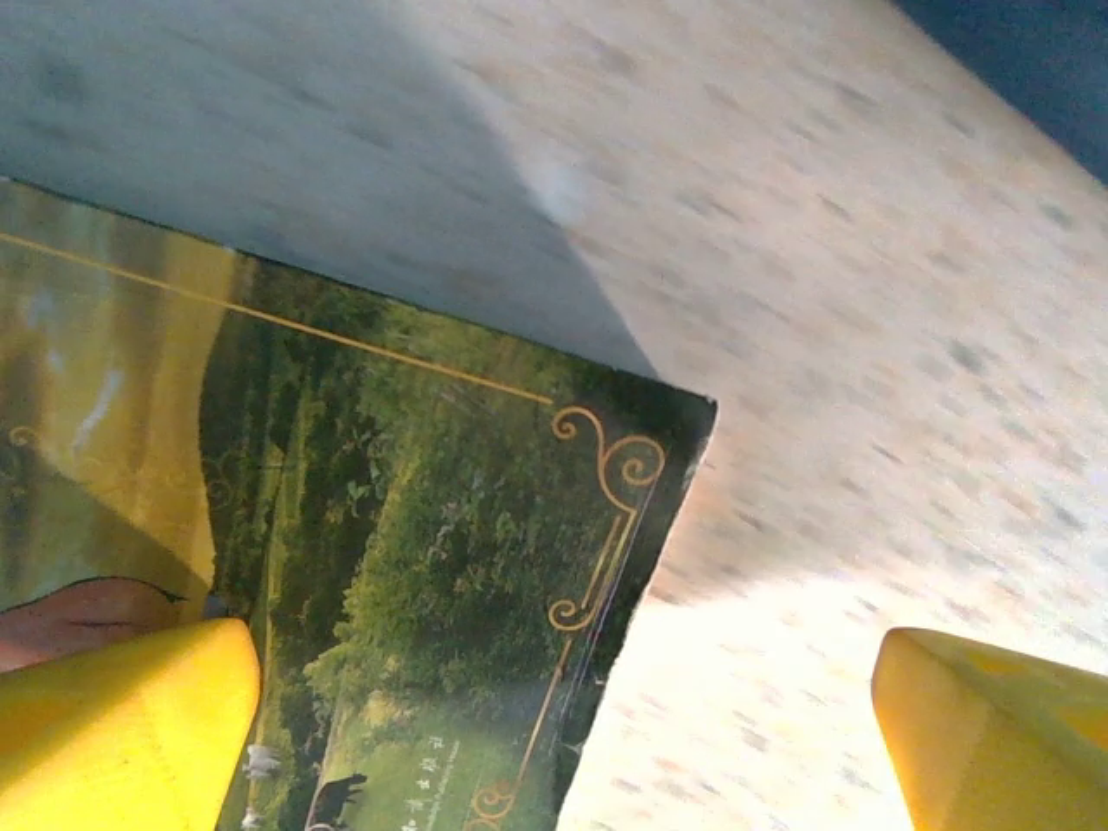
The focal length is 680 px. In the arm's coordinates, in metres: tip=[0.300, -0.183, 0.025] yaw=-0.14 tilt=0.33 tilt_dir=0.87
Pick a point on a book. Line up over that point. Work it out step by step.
Book: pixel (428, 501)
Where the gripper would land: (560, 654)
Offset right in the picture ≈ -0.017 m
Offset up in the picture ≈ 0.023 m
Picture right, in the arm's axes = (cos(yaw), sin(yaw)) = (cos(-0.14), sin(-0.14)) = (0.990, -0.140)
Picture up, in the arm's axes = (-sin(yaw), cos(yaw)) = (0.140, 0.990)
Move = offset right * picture right + offset up * picture up = -0.017 * (0.990, -0.140) + 0.023 * (0.140, 0.990) = (-0.014, 0.025) m
New position = tip + move = (0.300, -0.183) + (-0.014, 0.025) = (0.286, -0.158) m
Length of the move = sqrt((-0.014)^2 + 0.025^2) = 0.029 m
Lined up already (within 0.02 m)? 0.029 >= 0.02, so no
